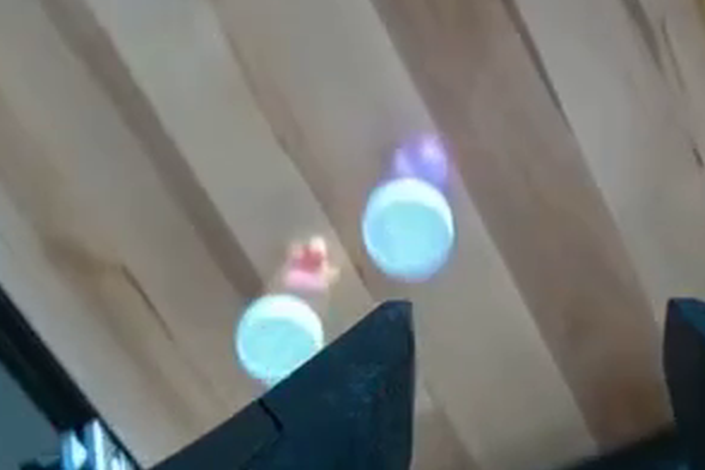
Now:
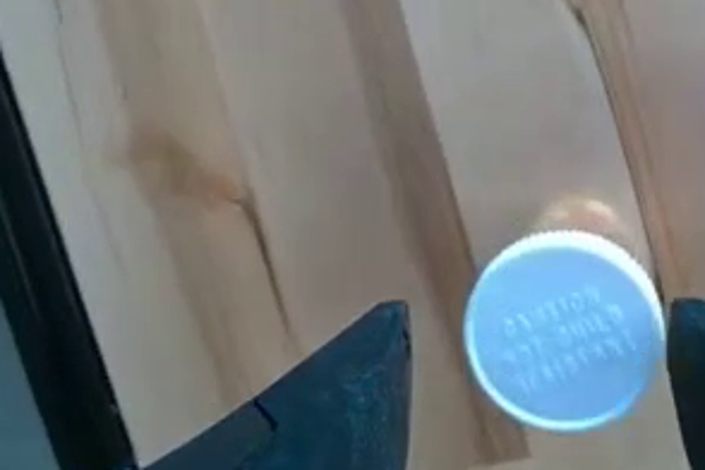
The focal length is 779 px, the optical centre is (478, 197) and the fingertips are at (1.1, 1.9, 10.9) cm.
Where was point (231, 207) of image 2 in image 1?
[115, 272]
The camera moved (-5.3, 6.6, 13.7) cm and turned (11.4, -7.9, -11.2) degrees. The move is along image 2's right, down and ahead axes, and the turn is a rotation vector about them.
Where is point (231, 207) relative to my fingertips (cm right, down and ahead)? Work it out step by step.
Same point in image 1: (115, 272)
Lens distortion: small
With the camera's turn undone = (115, 272) rotated by (-11.4, 7.9, 11.2) degrees = (207, 363)
Disparity in y = 363 - 207 = 156 px
Pixels from centre = 363 - 197 = 166 px
Depth = (focal length × move down - pixels from centre × move ahead) / disparity = (779 × 6.6 - 166 × 13.7) / 156 = (5141.4 - 2274.2) / 156 = 2867.2 / 156 = 18.4 cm
Right of the camera = (x - centre x) × depth / focal length = (231 - 478) × 18.4 / 779 = -5.8 cm
Down from the camera = (y - centre y) × depth / focal length = (207 - 197) × 18.4 / 779 = 0.2 cm
From the fingertips = (right, down, depth) - fingertips = (-5.8, 0.2, 18.4) - (1.1, 1.9, 10.9) = (-6.9, -1.7, 7.5) cm
Would the fingertips close on that exact spot? no
